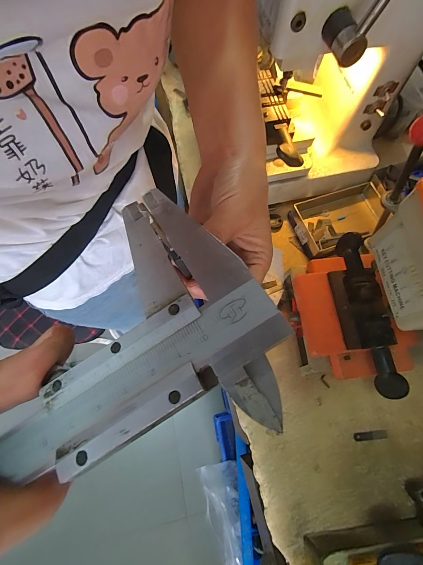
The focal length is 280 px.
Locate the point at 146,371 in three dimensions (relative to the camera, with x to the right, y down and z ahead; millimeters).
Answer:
(-20, 28, 89)

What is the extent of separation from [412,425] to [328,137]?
459 mm

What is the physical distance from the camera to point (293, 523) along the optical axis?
1.142ft

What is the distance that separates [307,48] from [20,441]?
42.2 cm

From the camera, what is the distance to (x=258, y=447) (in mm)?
374

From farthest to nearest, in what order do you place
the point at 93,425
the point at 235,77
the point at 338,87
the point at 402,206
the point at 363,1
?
the point at 338,87, the point at 363,1, the point at 402,206, the point at 235,77, the point at 93,425

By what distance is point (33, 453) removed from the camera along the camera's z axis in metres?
0.088

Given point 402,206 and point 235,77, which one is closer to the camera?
point 235,77

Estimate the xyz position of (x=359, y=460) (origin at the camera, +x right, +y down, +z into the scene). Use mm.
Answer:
(199, 238, 379)

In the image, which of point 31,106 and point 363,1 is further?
point 363,1

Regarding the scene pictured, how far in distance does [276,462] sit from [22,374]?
375 mm

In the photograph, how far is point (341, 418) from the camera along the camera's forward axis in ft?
1.290

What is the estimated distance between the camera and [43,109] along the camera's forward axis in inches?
6.23

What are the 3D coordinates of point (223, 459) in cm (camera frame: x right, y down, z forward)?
(3.5, 49.3, 78.6)

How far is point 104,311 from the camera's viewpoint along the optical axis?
1.484 feet

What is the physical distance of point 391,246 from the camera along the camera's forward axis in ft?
0.896

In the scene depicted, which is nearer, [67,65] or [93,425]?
[93,425]

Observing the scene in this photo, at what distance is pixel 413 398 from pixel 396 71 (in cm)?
44.3

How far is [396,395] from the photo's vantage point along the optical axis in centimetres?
30.2

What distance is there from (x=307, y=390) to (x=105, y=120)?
400 mm

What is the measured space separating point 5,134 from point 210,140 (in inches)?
5.15

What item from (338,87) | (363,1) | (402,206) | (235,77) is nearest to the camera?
(235,77)

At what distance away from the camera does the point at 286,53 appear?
31.8 centimetres
